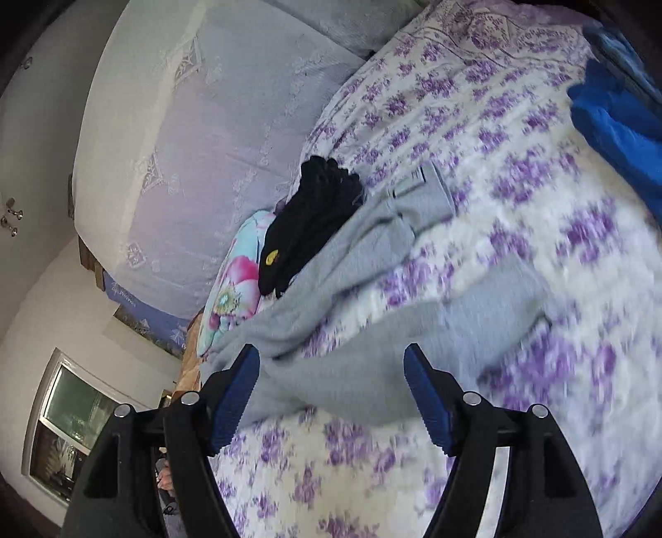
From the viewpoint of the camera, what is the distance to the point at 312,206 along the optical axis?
434mm

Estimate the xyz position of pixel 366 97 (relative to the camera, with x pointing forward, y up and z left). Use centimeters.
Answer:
(46.8, 42.1, -7.6)

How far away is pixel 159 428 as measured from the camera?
0.198ft

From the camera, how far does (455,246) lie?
21.9cm

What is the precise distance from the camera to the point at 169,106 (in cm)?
56.5

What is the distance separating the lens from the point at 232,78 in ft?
1.67

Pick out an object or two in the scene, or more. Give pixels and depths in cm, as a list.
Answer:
- grey pants [345, 265]: 31.5 cm
- purple-flowered bedspread [538, 186]: 15.3 cm
- black garment [314, 219]: 43.3 cm

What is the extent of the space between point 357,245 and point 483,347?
21.6 cm

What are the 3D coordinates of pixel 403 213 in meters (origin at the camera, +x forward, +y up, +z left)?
(0.276, 0.079, -0.080)

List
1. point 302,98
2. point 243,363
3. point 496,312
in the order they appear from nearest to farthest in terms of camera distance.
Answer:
point 243,363 → point 496,312 → point 302,98

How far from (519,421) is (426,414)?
0.118ft

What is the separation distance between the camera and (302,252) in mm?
465

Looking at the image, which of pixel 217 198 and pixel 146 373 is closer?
pixel 217 198

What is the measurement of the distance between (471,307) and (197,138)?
2.900ft

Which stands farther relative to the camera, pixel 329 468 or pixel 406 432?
pixel 329 468

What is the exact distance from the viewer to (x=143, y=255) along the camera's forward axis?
0.96m

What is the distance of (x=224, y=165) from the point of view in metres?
0.73

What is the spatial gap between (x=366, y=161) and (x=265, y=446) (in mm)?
573
